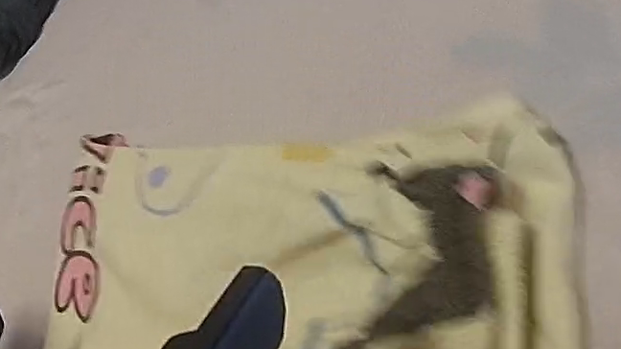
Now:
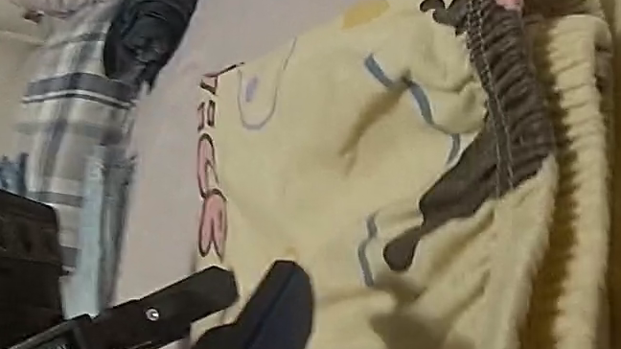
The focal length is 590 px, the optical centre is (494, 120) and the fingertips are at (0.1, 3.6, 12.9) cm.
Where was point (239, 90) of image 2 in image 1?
[140, 171]
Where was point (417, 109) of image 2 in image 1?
[360, 249]
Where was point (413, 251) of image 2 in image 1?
out of view
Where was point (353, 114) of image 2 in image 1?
[295, 238]
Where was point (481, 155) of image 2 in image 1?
[427, 297]
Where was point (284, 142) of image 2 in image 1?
[196, 237]
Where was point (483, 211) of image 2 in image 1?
[431, 335]
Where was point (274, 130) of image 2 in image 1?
[184, 223]
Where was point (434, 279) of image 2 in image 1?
out of view
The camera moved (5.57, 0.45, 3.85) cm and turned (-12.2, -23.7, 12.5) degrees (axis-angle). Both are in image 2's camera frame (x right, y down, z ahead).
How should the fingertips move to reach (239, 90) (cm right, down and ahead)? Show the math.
Same point in image 1: (140, 171)
Lens distortion: too large to triangulate
Depth: about 22.0 cm
Right of the camera: about -10.2 cm
Down from the camera: about -1.2 cm
From the fingertips = (right, down, depth) - fingertips = (-10.2, -1.2, 22.0) - (0.1, 3.6, 12.9) = (-10.3, -4.8, 9.1) cm
If I closed now, would that point be between the fingertips? no
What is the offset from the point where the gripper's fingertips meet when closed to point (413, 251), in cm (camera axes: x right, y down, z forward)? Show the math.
Same point in image 1: out of view, so can't triangulate
Depth: about 13.1 cm
Right of the camera = (x - centre x) * depth / focal length = (413 - 494) * 13.1 / 590 = -1.8 cm
Down from the camera = (y - centre y) * depth / focal length = (251 - 120) * 13.1 / 590 = 2.9 cm
From the fingertips = (right, down, depth) - fingertips = (-1.8, 2.9, 13.1) - (0.1, 3.6, 12.9) = (-1.9, -0.7, 0.2) cm
If I closed now, would that point be between the fingertips? yes
